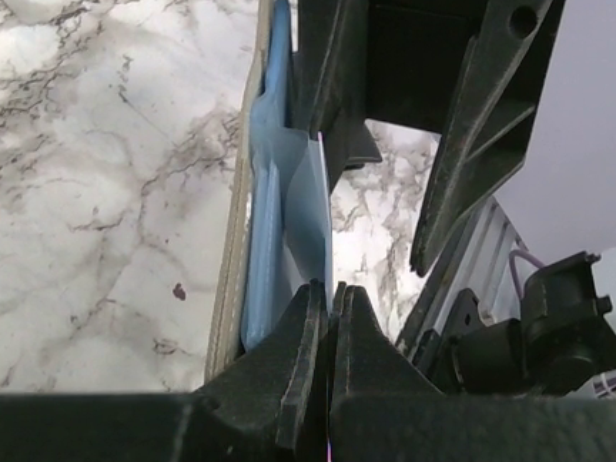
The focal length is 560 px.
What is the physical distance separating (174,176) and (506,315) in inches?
16.65

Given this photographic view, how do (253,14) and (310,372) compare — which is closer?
(310,372)

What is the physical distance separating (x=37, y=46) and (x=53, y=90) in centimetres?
2.7

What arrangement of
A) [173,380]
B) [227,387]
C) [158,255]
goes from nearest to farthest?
[227,387] < [173,380] < [158,255]

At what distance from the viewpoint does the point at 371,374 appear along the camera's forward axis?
0.085m

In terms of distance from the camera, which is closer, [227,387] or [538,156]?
[227,387]

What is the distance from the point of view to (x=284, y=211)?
142mm

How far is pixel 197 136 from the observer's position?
0.374 meters

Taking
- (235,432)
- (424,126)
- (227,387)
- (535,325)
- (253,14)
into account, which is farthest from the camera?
(253,14)

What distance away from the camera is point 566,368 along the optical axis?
381mm

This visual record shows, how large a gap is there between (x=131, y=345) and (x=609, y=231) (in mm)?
610

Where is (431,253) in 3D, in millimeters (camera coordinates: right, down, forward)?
(38, 7, 170)

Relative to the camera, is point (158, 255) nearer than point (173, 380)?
No

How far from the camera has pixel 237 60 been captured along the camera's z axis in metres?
0.443

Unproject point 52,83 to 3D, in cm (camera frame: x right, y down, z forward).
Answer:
(-13.6, -7.9, 30.9)

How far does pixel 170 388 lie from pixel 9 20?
209mm

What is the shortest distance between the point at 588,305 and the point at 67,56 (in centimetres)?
36.6

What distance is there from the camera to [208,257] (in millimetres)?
338

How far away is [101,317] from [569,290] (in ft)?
1.037

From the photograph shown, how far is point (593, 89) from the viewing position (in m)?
0.605

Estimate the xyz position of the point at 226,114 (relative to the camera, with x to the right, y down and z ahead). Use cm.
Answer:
(-5.8, -8.3, 40.5)

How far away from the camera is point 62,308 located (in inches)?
10.31

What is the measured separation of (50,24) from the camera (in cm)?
32.5
